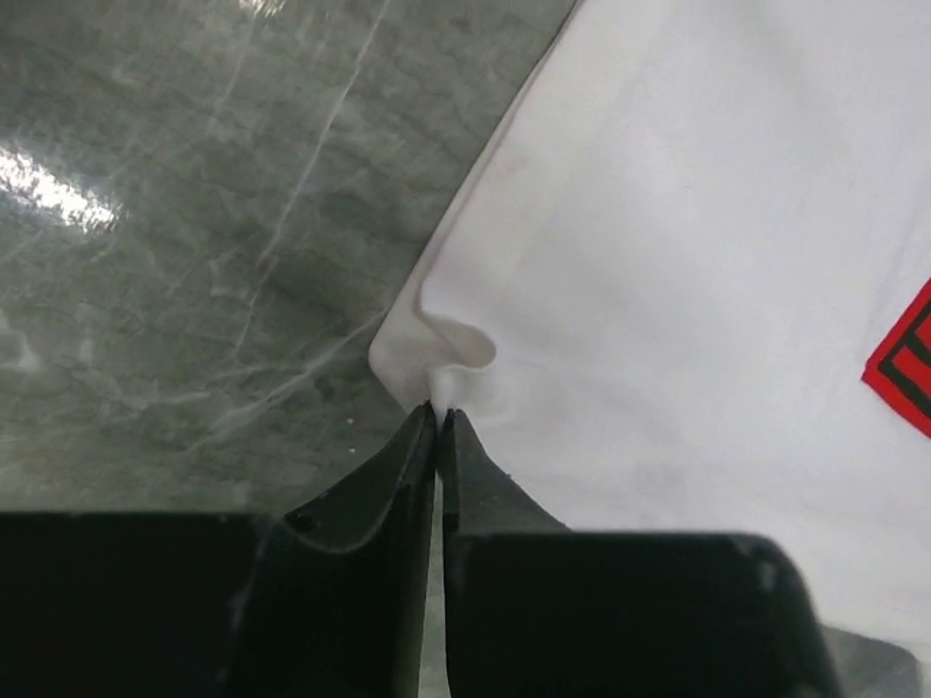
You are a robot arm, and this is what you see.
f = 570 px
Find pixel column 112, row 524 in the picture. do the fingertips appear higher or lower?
higher
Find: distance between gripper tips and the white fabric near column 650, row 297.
3.7 in
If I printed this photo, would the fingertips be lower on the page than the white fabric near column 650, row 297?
yes
